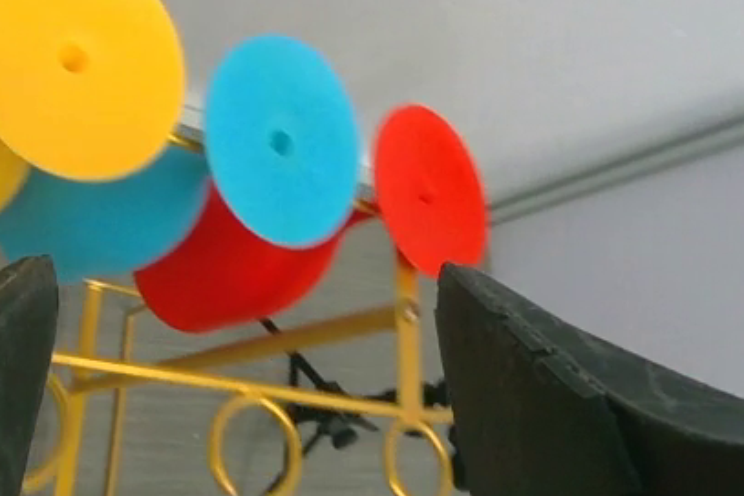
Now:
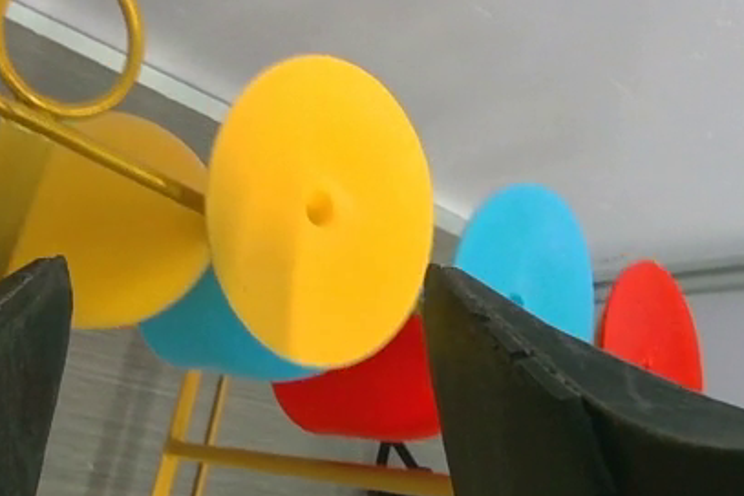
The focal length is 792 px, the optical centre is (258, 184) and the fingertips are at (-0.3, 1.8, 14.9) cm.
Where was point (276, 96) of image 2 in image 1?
out of view
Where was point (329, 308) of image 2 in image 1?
[95, 138]
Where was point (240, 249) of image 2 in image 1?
out of view
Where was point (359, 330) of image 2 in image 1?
[123, 153]
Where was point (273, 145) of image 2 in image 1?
[16, 8]
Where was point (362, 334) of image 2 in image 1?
[127, 156]
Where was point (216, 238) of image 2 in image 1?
out of view
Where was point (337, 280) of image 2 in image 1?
[99, 115]
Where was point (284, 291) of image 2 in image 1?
[46, 122]
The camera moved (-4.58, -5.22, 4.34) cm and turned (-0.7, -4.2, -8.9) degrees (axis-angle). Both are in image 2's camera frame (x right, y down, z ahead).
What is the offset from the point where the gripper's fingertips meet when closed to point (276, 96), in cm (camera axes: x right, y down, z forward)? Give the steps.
Match in image 1: out of view, so can't triangulate
Estimated depth ≈ 18.6 cm
Right of the camera = (x - centre x) · depth / focal length = (276 - 258) · 18.6 / 792 = 0.4 cm
Down from the camera = (y - centre y) · depth / focal length = (96 - 184) · 18.6 / 792 = -2.1 cm
From the fingertips = (right, down, depth) - fingertips = (0.4, -2.1, 18.6) - (-0.3, 1.8, 14.9) = (0.7, -3.9, 3.7) cm
Is that point where the fingertips would close? no
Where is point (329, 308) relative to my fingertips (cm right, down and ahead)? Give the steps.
Match in image 1: (95, 138)
Lens distortion: small
Corrected for the turn = (95, 138) rotated by (0.7, 4.2, 8.9) degrees = (164, 109)
Parallax in y = 109 - 308 = -199 px
Pixels from centre = 109 - 184 = -75 px
Depth = (focal length · move down - pixels from centre · move ahead) / parallax = (792 · (-5.22) - (-75) · 4.34) / (-199) = (-4134.24 - (-325.5)) / (-199) = -3808.74 / (-199) = 19.1 cm
Right of the camera = (x - centre x) · depth / focal length = (329 - 258) · 19.1 / 792 = 1.7 cm
Down from the camera = (y - centre y) · depth / focal length = (308 - 184) · 19.1 / 792 = 3.0 cm
From the fingertips = (right, down, depth) - fingertips = (1.7, 3.0, 19.1) - (-0.3, 1.8, 14.9) = (2.0, 1.2, 4.2) cm
Is that point where the fingertips would close? no
